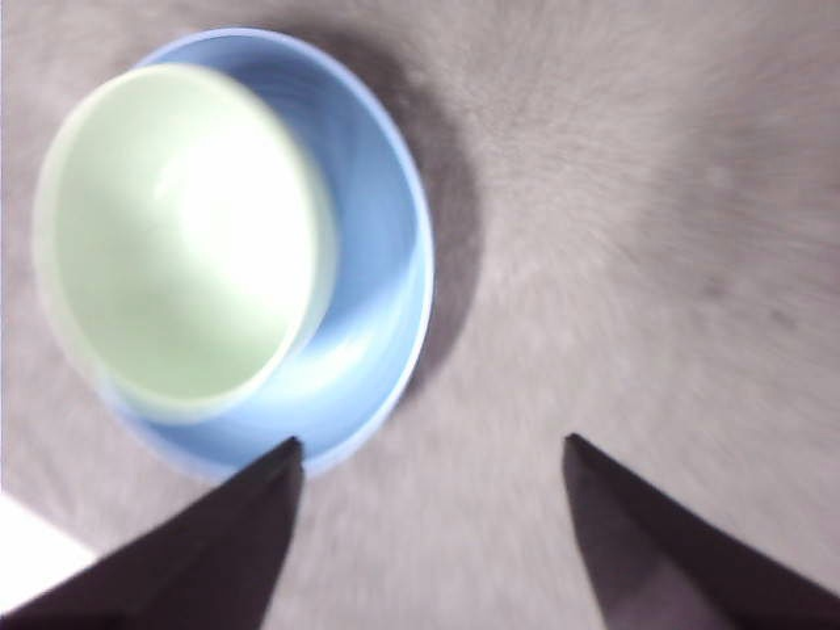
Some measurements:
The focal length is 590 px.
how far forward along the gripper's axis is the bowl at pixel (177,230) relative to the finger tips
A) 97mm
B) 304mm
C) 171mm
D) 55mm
C)
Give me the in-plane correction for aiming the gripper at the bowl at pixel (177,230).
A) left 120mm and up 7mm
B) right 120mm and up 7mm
A)
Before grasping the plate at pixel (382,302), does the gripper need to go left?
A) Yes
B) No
A)
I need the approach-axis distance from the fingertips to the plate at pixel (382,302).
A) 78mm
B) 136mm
B)
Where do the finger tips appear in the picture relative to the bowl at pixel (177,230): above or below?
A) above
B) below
B)
